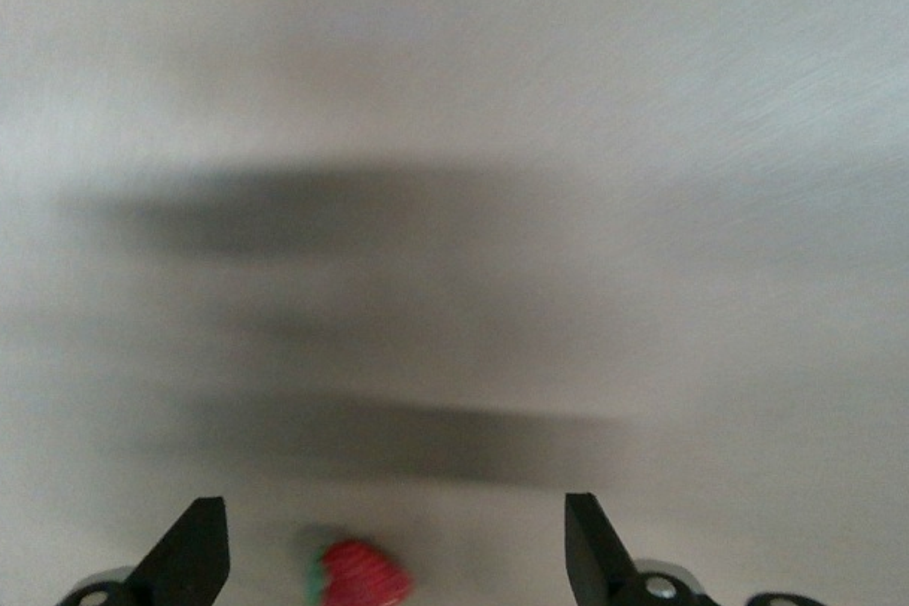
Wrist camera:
move needed by the fingertips to reach the small red strawberry near (x=357, y=584), gripper frame
[inches] Tell me briefly. -> The move is 0.7 inches to the left, 2.2 inches down and 1.8 inches forward.
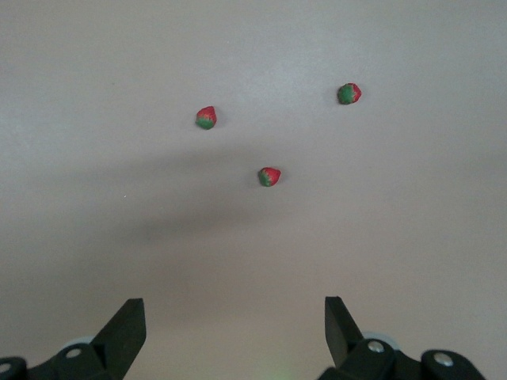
move needed by the fingertips to reach the small red strawberry near (x=268, y=174), gripper frame
[inches] Tell me briefly. -> The move is 1.4 inches to the right, 1.8 inches up and 13.8 inches forward.
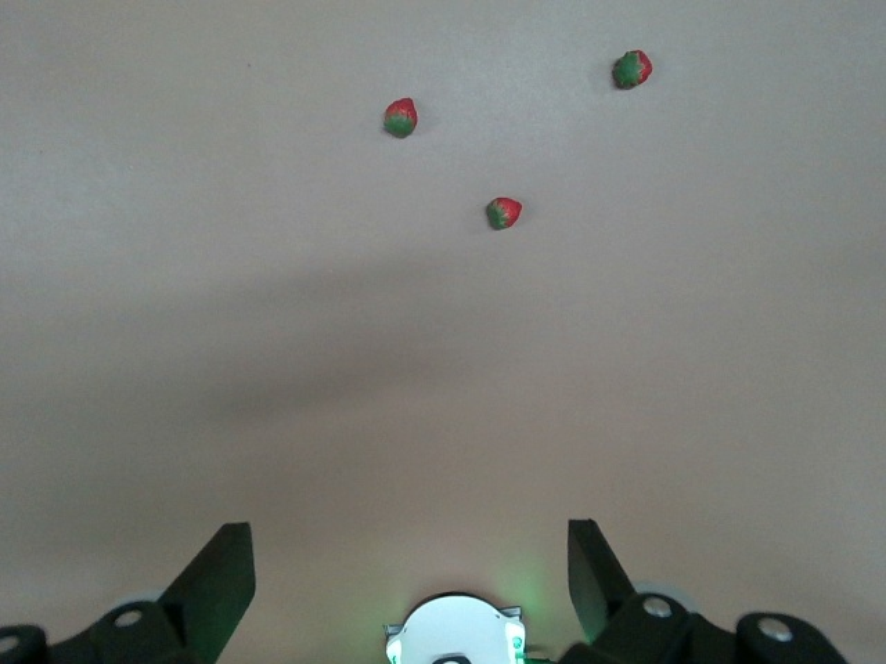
move needed by the fingertips to reach the small red strawberry near (x=402, y=118), gripper frame
[inches] Tell me briefly. -> The move is 1.1 inches to the left, 8.9 inches up and 15.1 inches forward.
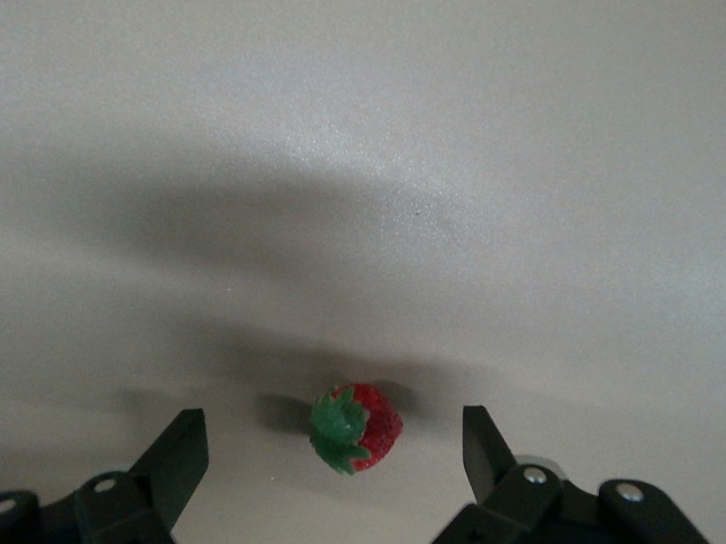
move needed by the fingertips to reach the small red strawberry near (x=356, y=422), gripper frame
[inches] Tell me briefly. -> The move is 0.3 inches to the right, 0.2 inches up and 0.0 inches back.
